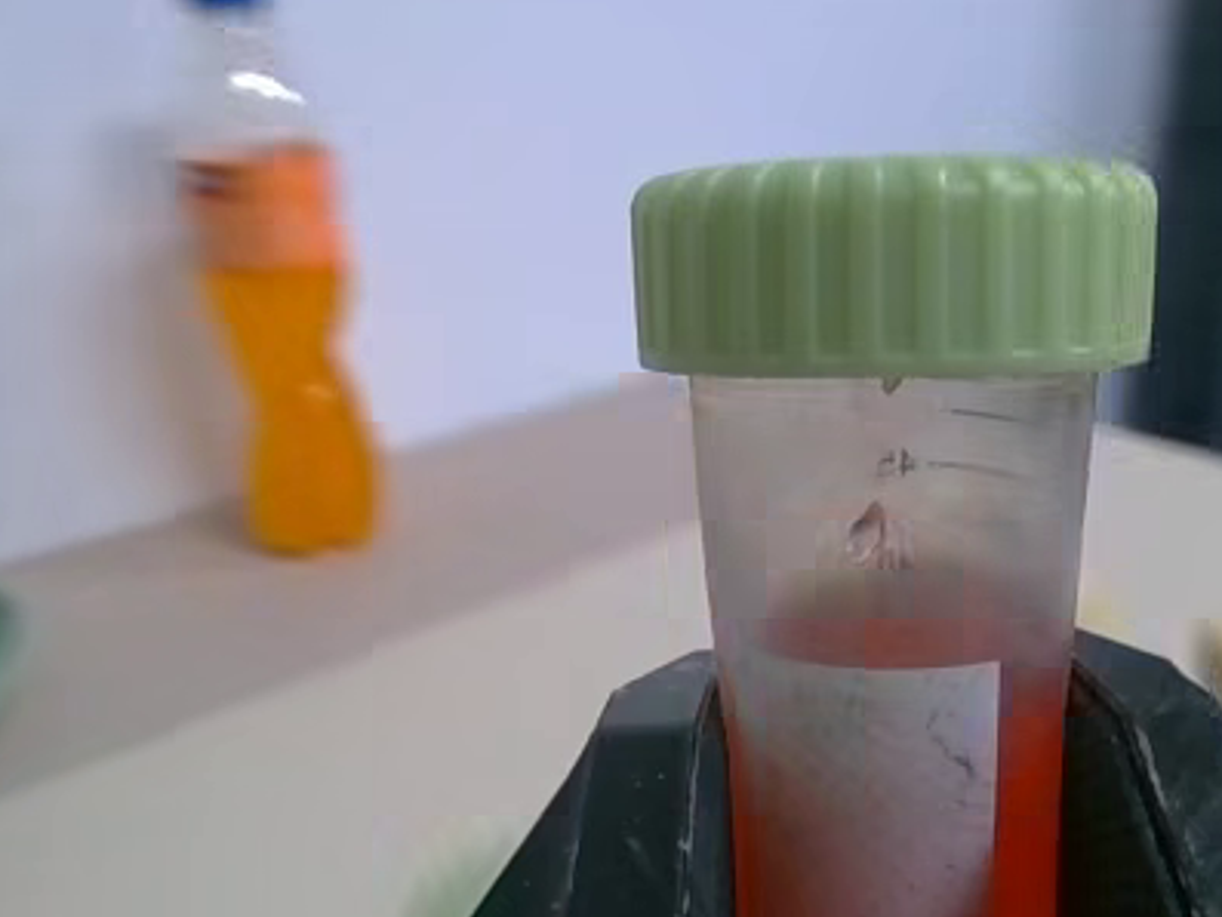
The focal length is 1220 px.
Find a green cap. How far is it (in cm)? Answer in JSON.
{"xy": [798, 269], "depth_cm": 7.0}
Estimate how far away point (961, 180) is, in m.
0.07
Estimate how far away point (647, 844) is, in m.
0.07
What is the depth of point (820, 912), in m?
0.08
